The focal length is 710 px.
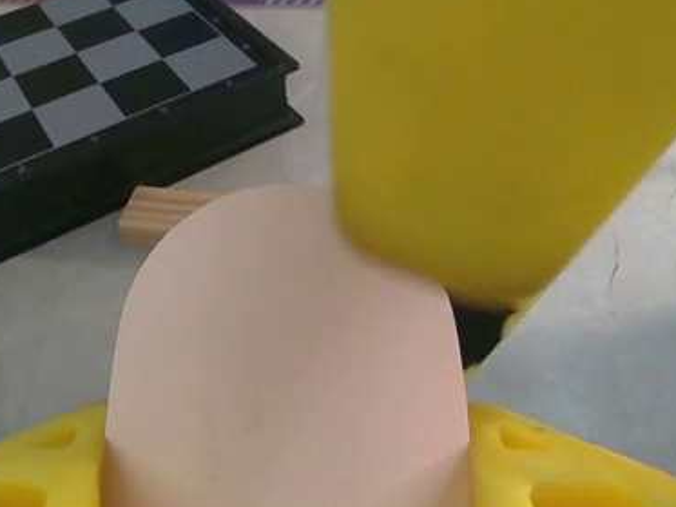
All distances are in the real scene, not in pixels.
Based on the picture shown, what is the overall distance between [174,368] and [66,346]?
0.878 feet

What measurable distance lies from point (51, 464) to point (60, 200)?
0.311 m

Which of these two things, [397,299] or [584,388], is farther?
[584,388]

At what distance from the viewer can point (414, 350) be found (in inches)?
3.11

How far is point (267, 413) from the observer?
0.247 ft

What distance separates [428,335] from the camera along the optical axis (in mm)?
80

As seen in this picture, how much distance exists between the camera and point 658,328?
0.321 meters

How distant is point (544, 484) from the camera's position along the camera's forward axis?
0.234ft

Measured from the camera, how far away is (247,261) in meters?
0.082

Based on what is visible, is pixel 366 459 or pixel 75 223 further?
pixel 75 223

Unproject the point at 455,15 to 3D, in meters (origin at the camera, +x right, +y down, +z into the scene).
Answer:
(0.007, -0.014, 0.040)

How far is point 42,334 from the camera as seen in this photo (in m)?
0.326

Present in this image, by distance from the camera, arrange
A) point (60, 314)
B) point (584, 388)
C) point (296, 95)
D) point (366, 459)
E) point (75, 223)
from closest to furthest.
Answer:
point (366, 459) → point (584, 388) → point (60, 314) → point (75, 223) → point (296, 95)

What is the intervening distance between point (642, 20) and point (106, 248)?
0.350 metres

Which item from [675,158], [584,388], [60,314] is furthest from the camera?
[675,158]

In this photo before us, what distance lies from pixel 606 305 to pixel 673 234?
0.195 ft

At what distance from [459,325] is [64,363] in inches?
9.86

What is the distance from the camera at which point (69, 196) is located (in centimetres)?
36.0

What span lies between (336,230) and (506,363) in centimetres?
24.3

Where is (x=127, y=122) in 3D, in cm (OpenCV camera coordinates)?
(-11.0, -6.9, 36.3)

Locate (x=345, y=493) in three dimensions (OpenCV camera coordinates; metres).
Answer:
(0.001, 0.024, 0.073)

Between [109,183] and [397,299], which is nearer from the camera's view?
[397,299]

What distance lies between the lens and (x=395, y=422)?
7.6 cm
